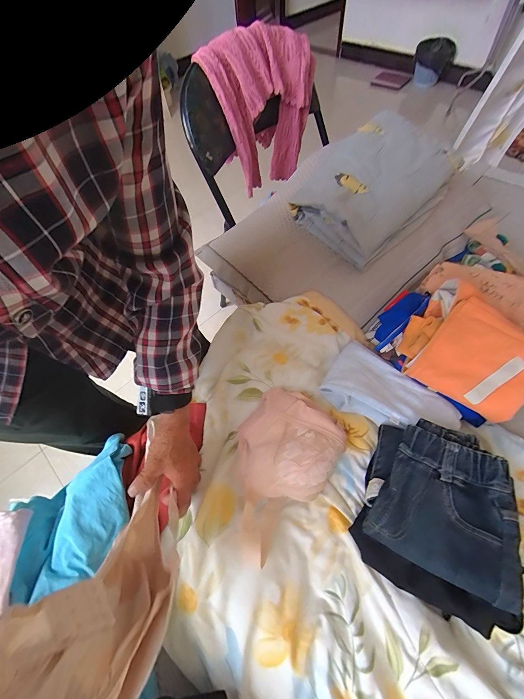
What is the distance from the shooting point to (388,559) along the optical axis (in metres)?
0.373

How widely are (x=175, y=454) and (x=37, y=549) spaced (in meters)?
0.227

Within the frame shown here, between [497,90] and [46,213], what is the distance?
1.171 m

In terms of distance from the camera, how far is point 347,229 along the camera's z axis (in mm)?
581

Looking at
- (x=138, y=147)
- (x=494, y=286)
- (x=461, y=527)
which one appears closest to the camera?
(x=138, y=147)

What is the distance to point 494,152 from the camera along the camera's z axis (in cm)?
96.2

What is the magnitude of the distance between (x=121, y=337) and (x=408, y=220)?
1.994 feet

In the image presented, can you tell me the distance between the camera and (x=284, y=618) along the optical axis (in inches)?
14.83

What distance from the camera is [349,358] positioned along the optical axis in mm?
541

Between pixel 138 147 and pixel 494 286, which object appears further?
pixel 494 286

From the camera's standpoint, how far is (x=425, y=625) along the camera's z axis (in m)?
0.358

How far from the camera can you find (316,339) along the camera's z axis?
0.564 m

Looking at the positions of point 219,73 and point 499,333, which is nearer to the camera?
point 499,333

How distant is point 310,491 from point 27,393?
40.3cm

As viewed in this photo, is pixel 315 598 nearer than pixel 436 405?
Yes

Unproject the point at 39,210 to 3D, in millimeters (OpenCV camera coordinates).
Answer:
(-122, -76, 159)

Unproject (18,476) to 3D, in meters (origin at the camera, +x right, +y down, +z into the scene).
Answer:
(-0.812, 0.424, 0.966)

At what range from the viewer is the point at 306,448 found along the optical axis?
0.421m

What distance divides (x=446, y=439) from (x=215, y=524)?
0.352 metres

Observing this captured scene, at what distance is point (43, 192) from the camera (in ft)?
0.515

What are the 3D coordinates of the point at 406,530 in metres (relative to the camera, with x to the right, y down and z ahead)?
(0.181, 0.227, 0.362)

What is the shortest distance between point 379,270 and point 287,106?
542mm

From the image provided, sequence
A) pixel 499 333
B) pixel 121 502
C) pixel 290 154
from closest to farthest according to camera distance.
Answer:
pixel 121 502, pixel 499 333, pixel 290 154
